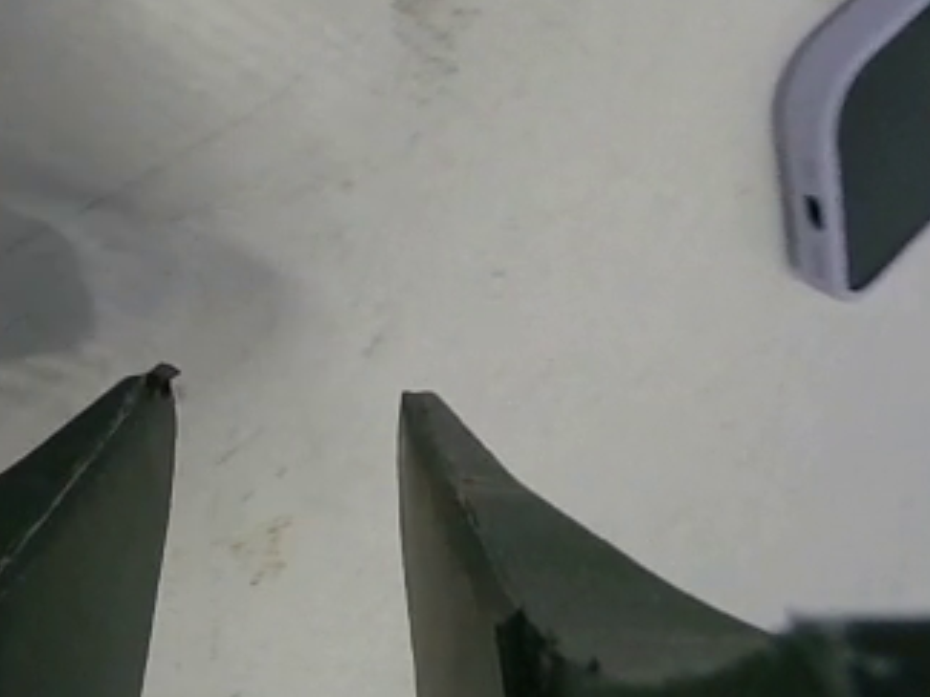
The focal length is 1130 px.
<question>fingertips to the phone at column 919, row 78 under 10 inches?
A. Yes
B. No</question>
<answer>A.</answer>
